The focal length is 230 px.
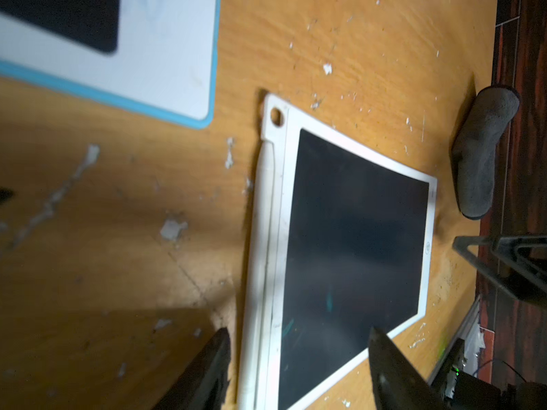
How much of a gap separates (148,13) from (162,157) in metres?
0.042

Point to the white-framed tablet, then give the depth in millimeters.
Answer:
(348,248), 156 millimeters

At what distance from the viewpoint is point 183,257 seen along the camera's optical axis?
0.091m

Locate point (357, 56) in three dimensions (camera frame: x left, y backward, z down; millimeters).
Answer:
(-57, -151, -94)

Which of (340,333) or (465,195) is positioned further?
(465,195)

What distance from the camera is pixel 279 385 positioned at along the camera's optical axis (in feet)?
0.403

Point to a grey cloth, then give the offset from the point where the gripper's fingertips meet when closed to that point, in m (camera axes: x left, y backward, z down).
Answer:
(480,156), offset (-0.275, -0.196, -0.114)

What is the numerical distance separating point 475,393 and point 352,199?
1.267 ft

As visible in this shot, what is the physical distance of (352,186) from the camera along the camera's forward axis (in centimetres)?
15.5

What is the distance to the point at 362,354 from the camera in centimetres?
17.7

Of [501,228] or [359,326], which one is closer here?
[359,326]

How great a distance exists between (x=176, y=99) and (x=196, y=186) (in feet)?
0.096

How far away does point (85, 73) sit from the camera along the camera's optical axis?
0.070 meters

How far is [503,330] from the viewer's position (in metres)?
0.486

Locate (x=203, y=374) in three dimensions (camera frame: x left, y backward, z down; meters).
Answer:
(0.020, -0.069, 0.047)

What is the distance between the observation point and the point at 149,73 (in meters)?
0.078

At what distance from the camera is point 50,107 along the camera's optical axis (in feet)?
0.223

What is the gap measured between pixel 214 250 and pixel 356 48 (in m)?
0.150

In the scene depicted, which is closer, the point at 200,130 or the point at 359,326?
the point at 200,130
